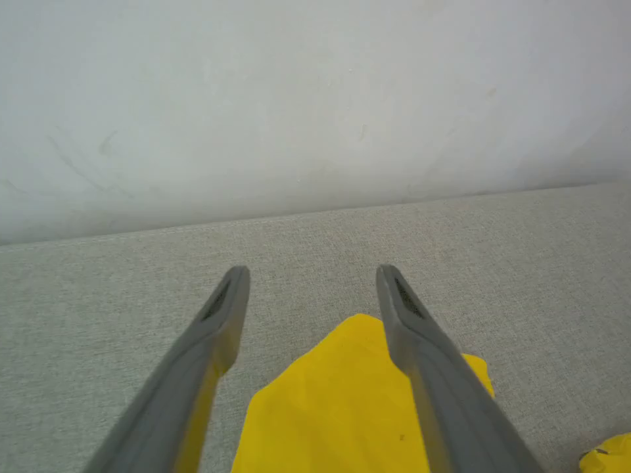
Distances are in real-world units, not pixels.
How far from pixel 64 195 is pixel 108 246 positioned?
5.22 inches

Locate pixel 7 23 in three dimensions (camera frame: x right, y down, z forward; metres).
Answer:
(-0.191, -0.132, 0.191)

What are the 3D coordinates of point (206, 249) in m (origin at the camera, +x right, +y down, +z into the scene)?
(-0.082, 0.010, 0.250)

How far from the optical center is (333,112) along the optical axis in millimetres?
289

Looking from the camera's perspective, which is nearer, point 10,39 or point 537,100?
point 10,39

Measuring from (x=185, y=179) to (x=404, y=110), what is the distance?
22.5 centimetres

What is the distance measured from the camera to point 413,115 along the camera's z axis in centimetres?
30.6

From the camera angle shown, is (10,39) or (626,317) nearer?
(10,39)

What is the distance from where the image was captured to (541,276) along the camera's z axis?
0.27 m

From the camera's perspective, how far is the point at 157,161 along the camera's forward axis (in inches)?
12.09

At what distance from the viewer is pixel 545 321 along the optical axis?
23.8 centimetres

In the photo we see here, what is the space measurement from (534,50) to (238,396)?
1.142ft

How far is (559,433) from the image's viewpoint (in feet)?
0.62

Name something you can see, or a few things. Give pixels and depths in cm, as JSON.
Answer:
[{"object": "sleeve", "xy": [361, 394], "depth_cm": 18.4}]

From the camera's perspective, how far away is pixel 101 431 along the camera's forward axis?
16.6 centimetres

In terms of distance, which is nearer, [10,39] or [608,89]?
[10,39]

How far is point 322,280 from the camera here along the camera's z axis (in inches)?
9.49
